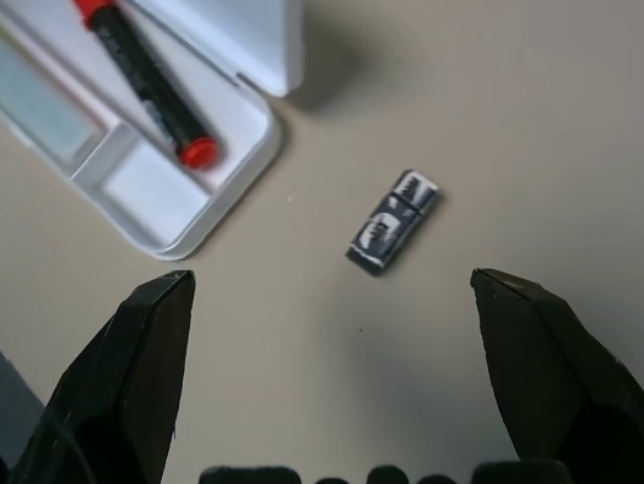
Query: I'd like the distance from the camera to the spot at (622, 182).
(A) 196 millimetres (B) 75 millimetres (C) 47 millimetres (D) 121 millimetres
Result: (A) 196 millimetres
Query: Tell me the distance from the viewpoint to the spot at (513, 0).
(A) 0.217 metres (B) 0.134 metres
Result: (A) 0.217 metres
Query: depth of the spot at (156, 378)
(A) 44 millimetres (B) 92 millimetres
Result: (B) 92 millimetres
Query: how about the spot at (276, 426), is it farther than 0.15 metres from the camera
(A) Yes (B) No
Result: (A) Yes
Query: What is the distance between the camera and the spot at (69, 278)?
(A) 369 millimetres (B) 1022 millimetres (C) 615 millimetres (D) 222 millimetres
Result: (D) 222 millimetres
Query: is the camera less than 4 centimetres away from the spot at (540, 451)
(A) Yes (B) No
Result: (B) No
